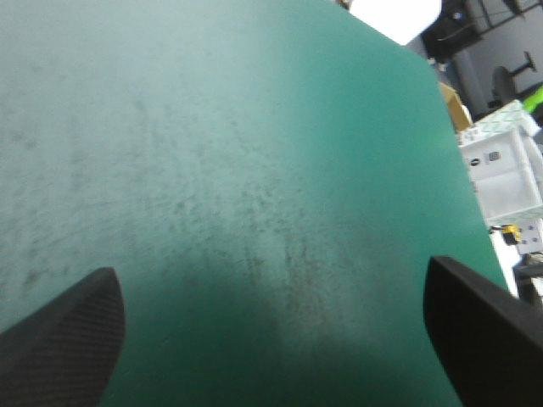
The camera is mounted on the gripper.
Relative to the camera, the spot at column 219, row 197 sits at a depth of 14.0 in.
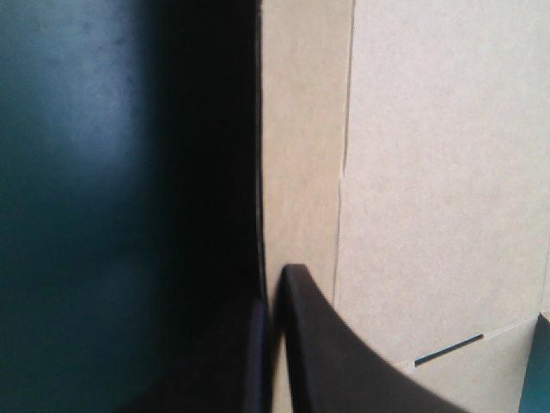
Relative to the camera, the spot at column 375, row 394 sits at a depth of 2.4 in.
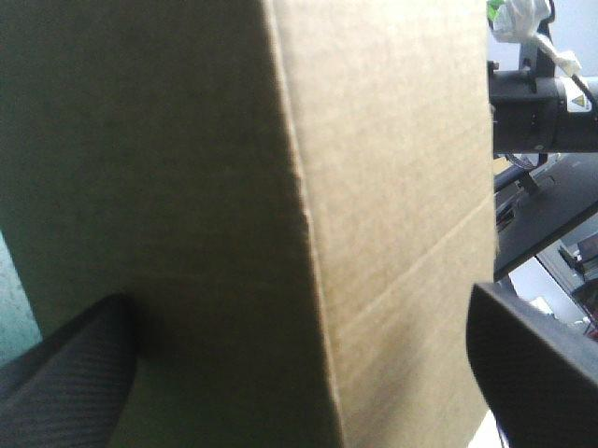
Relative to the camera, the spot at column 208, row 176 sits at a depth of 3.8 in.
